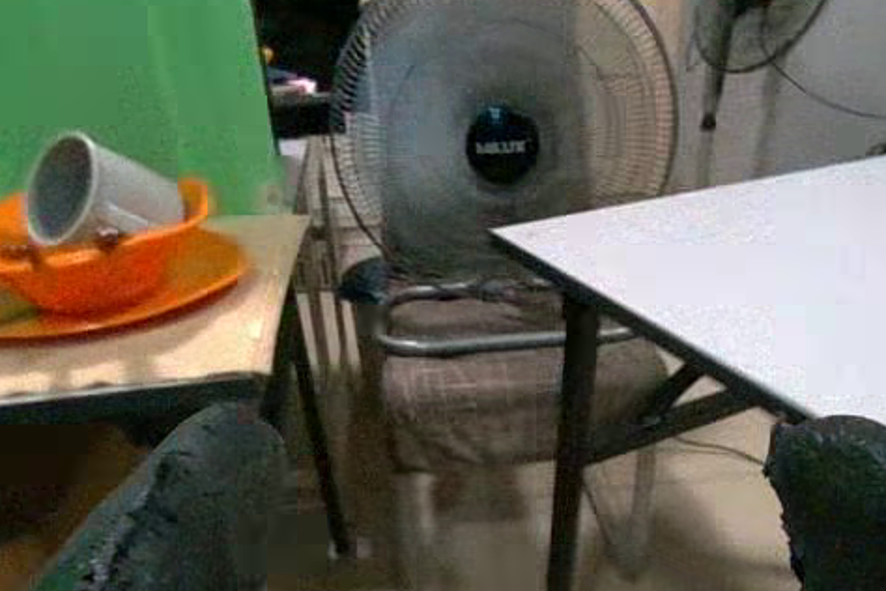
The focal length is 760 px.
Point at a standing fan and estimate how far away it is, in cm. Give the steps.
Position in the image: (505, 124)
Edge pixels: (341, 186), (650, 18)
Span in the image = √((650 − 341)² + (186 − 18)²) = 352 px
True span ≈ 42.8 cm
Distance from the camera = focal length × true span ÷ span in the image = 760 × 42.8 ÷ 352 = 92.4 cm
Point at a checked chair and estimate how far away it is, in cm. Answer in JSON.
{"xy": [514, 386], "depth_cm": 92.5}
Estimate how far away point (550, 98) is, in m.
0.910
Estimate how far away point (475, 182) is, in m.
0.937
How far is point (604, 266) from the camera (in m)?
0.569
